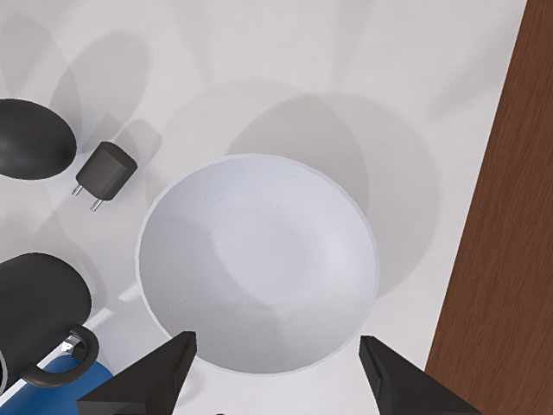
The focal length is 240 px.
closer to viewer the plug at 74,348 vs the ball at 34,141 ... The ball.
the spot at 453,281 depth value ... 0.922 m.
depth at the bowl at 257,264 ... 0.219 m.
